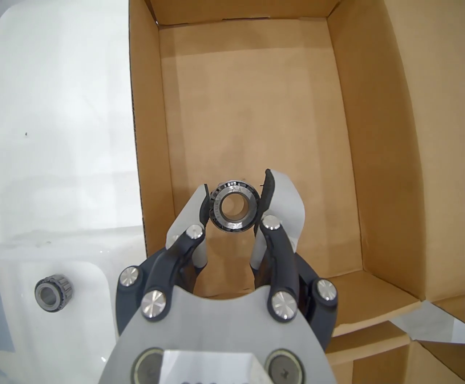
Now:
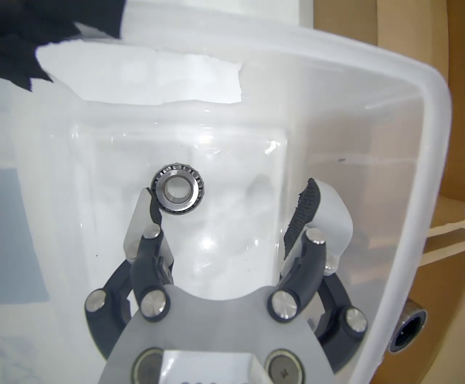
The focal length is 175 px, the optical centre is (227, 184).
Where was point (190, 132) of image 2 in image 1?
[85, 242]
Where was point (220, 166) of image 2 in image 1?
[108, 265]
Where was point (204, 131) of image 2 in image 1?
[94, 241]
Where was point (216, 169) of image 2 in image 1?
[106, 267]
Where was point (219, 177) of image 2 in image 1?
[108, 273]
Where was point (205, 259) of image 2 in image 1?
[107, 337]
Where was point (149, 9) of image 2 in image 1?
out of view
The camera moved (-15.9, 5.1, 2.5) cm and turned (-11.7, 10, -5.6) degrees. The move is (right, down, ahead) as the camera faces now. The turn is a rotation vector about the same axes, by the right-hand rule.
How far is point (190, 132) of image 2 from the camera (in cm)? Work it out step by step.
Same point in image 1: (85, 242)
Lens distortion: too large to triangulate
Depth by eye: about 13.5 cm
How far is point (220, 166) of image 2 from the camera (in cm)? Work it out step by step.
Same point in image 1: (108, 265)
Lens distortion: small
Corrected for the turn = (108, 265) rotated by (11.7, -10, 5.6) degrees = (61, 219)
Parallax in x = 61 - 220 = -159 px
Pixels from centre = 61 - 227 = -166 px
Depth = (focal length * move right - pixels from centre * move ahead) / parallax = (175 * (-15.9) - (-166) * 2.5) / (-159) = (-2782.5 - (-415)) / (-159) = -2367.5 / (-159) = 14.9 cm
